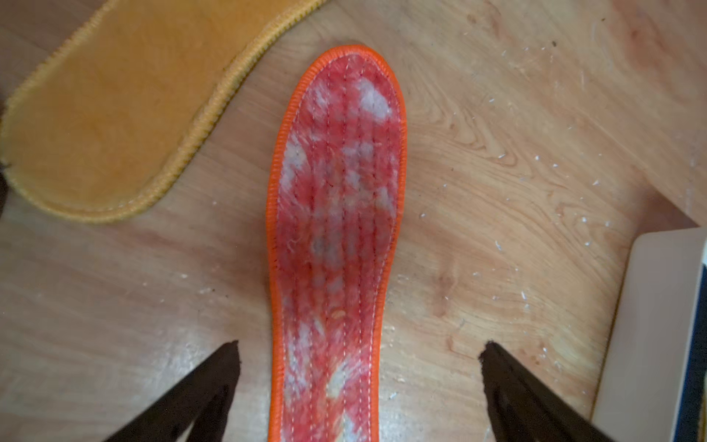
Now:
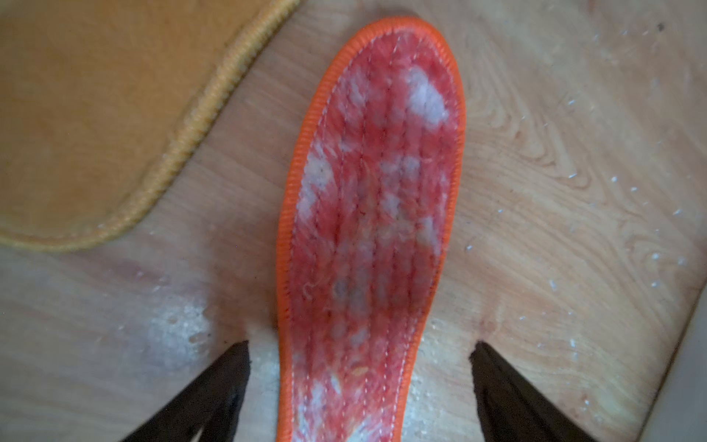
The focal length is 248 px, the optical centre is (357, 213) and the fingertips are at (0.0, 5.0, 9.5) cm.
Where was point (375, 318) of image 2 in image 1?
[348, 269]
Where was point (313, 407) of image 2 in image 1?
[301, 346]
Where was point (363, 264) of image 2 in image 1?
[335, 226]
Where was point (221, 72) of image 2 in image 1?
[220, 87]
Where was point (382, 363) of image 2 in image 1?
[356, 309]
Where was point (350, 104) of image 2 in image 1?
[316, 106]
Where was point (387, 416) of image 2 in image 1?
[365, 356]
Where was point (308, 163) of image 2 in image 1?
[287, 149]
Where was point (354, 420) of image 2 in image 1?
[336, 359]
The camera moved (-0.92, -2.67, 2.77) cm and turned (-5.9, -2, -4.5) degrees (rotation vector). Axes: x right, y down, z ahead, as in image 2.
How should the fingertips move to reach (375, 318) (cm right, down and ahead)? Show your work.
In image 1: (348, 269)
Lens distortion: small
Without the rotation = (348, 269) rotated by (5.9, 2, 4.5) degrees = (353, 242)
Shift in y = 242 - 318 = -76 px
Pixels from centre = 242 - 213 = 29 px
Depth = (focal length · move down - pixels from centre · move ahead) / shift = (248 · (-2.67) - 29 · 2.77) / (-76) = (-662.16 - 80.33) / (-76) = -742.49 / (-76) = 9.8 cm
Right of the camera ≈ 0.7 cm
Down from the camera ≈ 3.8 cm
Offset = (right, down, depth) - fingertips = (0.7, 3.8, 9.8) - (0.0, 5.0, 9.5) = (0.7, -1.2, 0.3) cm
Between the fingers? maybe
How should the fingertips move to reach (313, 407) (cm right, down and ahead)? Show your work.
In image 1: (301, 346)
Lens distortion: small
Without the rotation = (301, 346) rotated by (5.9, 2, 4.5) degrees = (304, 310)
Shift in y = 310 - 407 = -97 px
Pixels from centre = 310 - 213 = 97 px
Depth = (focal length · move down - pixels from centre · move ahead) / shift = (248 · (-2.67) - 97 · 2.77) / (-97) = (-662.16 - 268.69) / (-97) = -930.85 / (-97) = 9.6 cm
Right of the camera ≈ -1.7 cm
Down from the camera ≈ 7.0 cm
Offset = (right, down, depth) - fingertips = (-1.7, 7.0, 9.6) - (0.0, 5.0, 9.5) = (-1.7, 2.0, 0.1) cm
Between the fingers? no
